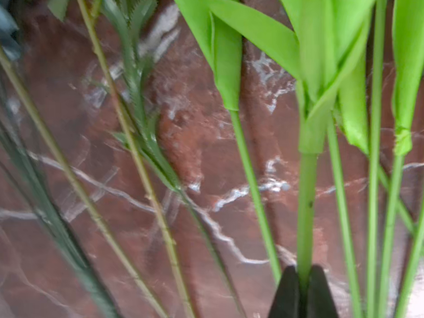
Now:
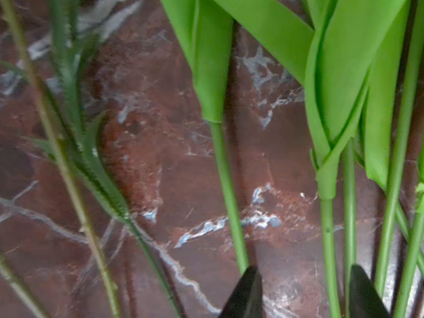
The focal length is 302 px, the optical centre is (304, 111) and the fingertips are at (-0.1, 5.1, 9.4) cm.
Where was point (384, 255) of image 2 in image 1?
[370, 208]
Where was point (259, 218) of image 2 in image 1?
[273, 184]
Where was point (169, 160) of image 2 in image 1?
[206, 144]
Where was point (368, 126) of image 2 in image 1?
[344, 100]
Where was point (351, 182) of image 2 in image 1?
[336, 150]
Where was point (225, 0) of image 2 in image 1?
[230, 20]
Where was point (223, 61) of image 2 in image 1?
[236, 64]
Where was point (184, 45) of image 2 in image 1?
[207, 55]
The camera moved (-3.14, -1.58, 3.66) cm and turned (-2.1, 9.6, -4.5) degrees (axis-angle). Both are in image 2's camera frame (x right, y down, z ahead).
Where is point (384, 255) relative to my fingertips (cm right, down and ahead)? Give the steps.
In image 1: (370, 208)
Lens distortion: small
With the camera's turn undone = (370, 208) rotated by (2.1, -9.6, 4.5) degrees = (311, 197)
Disparity in x = 311 − 384 = -73 px
Pixels from centre = 311 − 304 = 7 px
Depth = (focal length × move right − pixels from centre × move ahead) ÷ disparity = (302 × (-3.14) − 7 × 3.66) ÷ (-73) = (-948.28 − 25.62) ÷ (-73) = -973.9 ÷ (-73) = 13.3 cm
Right of the camera ≈ 3.5 cm
Down from the camera ≈ 5.9 cm
From the fingertips = (right, down, depth) − fingertips = (3.5, 5.9, 13.3) − (-0.1, 5.1, 9.4) = (3.6, 0.8, 3.9) cm
Would closing now pinch that exact spot? no
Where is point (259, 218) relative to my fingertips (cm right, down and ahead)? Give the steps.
In image 1: (273, 184)
Lens distortion: small
With the camera's turn undone = (273, 184) rotated by (2.1, -9.6, 4.5) degrees = (216, 170)
Disparity in y = 170 − 218 = -48 px
Pixels from centre = 170 − 111 = 59 px
Depth = (focal length × move down − pixels from centre × move ahead) ÷ disparity = (302 × (-1.58) − 59 × 3.66) ÷ (-48) = (-477.16 − 215.94) ÷ (-48) = -693.1 ÷ (-48) = 14.4 cm
Right of the camera ≈ -2.1 cm
Down from the camera ≈ 4.8 cm
From the fingertips = (right, down, depth) − fingertips = (-2.1, 4.8, 14.4) − (-0.1, 5.1, 9.4) = (-2.0, -0.3, 5.0) cm
Would closing now pinch that exact spot? no
